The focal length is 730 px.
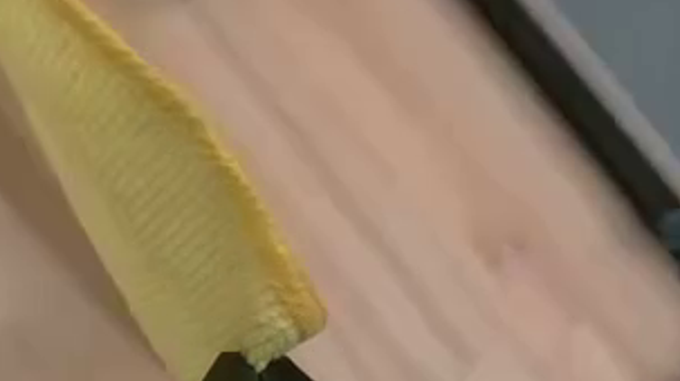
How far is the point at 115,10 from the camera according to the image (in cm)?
39.8

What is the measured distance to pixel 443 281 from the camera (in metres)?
0.421

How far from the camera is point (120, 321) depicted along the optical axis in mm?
363

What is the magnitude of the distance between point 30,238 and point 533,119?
29.5 centimetres

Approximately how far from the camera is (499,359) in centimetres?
42.1

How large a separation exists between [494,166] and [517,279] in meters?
0.065

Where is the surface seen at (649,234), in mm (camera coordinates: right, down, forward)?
(176, 27, 464)

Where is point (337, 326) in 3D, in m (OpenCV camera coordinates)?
(-0.002, 0.074, 0.398)

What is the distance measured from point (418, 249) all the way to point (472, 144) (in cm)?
7.1

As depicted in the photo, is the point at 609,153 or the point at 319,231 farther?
the point at 609,153

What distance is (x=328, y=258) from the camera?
0.404m

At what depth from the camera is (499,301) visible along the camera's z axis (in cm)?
42.8

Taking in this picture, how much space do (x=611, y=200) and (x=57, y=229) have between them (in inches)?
12.54

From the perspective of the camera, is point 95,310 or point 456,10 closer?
point 95,310

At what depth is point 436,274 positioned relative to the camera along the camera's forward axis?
42.1 centimetres

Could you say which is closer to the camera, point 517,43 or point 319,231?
point 319,231

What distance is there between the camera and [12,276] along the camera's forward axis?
13.83 inches

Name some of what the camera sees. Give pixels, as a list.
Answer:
- yellow hem [155,187]
